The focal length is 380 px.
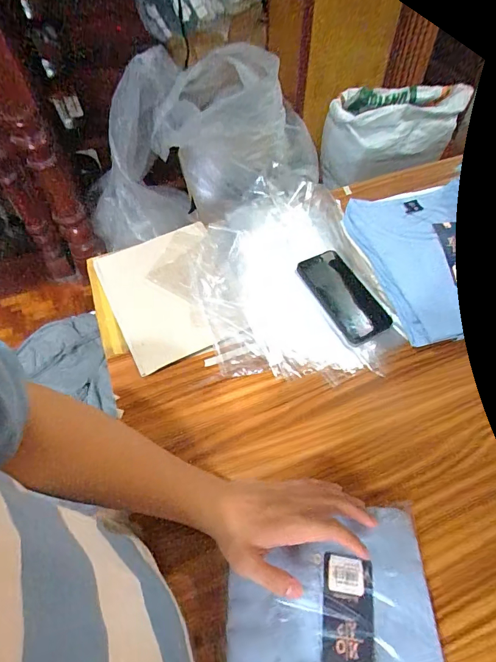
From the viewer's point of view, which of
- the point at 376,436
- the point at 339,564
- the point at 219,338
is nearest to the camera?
the point at 339,564

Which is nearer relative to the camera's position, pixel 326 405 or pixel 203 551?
pixel 203 551

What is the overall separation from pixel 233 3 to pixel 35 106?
0.73 meters

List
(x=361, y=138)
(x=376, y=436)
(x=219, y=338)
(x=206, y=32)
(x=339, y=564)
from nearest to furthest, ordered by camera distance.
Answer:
(x=339, y=564) < (x=376, y=436) < (x=219, y=338) < (x=361, y=138) < (x=206, y=32)

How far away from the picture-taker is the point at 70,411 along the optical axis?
0.36 meters

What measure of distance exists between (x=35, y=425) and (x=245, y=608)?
0.28 meters

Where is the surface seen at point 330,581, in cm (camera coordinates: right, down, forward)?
(8.6, 26.2, 39.7)

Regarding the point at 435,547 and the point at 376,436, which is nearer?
the point at 435,547

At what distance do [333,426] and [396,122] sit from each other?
1150 mm

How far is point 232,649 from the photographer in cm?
37.3

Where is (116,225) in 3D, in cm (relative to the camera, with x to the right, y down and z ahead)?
(-61.3, -48.8, 176.2)

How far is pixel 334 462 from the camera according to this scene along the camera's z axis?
1.615ft

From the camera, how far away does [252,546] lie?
38.9 centimetres

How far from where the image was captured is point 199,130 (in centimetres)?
125.0

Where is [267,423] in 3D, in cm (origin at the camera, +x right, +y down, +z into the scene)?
(2.7, 12.8, 52.2)

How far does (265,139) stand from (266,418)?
1.02 metres

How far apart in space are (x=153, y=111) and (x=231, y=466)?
1287mm

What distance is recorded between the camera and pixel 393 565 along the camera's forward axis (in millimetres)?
401

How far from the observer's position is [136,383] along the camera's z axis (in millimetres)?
563

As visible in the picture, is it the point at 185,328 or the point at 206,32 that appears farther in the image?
the point at 206,32

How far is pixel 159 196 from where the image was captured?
1.64 m

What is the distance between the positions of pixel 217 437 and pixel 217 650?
0.22 metres

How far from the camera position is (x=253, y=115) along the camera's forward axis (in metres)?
1.14
